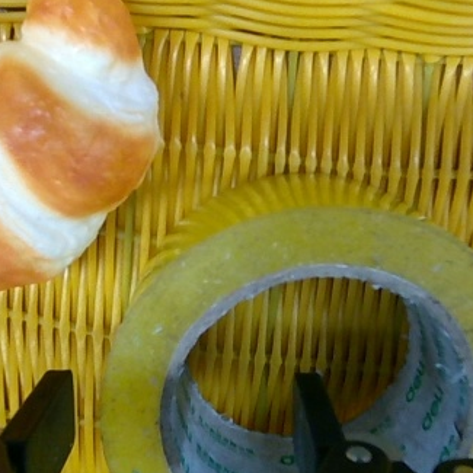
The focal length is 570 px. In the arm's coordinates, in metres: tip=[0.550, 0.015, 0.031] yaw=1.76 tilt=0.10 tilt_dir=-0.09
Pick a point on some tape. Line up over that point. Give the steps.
Tape: at (323, 347)
Spot straight below the gripper: (181, 420)
Error right in the image ≈ 0.045 m
Error up in the image ≈ 0.009 m
Image right, in the arm's axes = (cos(yaw), sin(yaw)) = (cos(1.76), sin(1.76)) = (-0.188, 0.982)
Image up, in the arm's axes = (-sin(yaw), cos(yaw)) = (-0.982, -0.188)
Move = error right × image right + error up × image up = 0.045 × (-0.188, 0.982) + 0.009 × (-0.982, -0.188) = (-0.017, 0.042) m
New position = tip + move = (0.550, 0.015) + (-0.017, 0.042) = (0.533, 0.057) m
Distance to move = √((-0.017)² + 0.042²) = 0.045 m
Lined up before moving (within 0.02 m)? 0.045 ≥ 0.02, so no
